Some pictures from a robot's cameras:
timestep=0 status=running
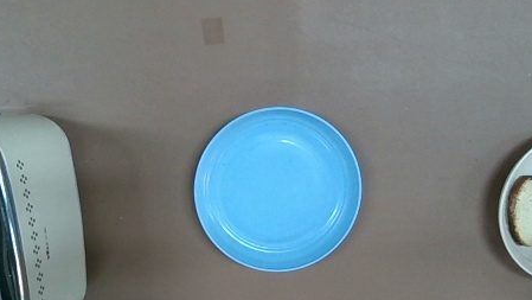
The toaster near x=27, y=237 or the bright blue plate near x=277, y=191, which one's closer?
The nearer one is the toaster.
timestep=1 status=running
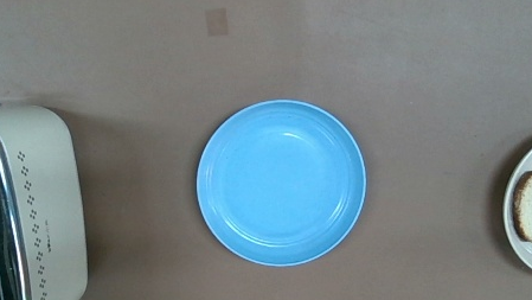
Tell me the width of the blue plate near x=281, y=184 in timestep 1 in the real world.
Looks like 7.8 inches.
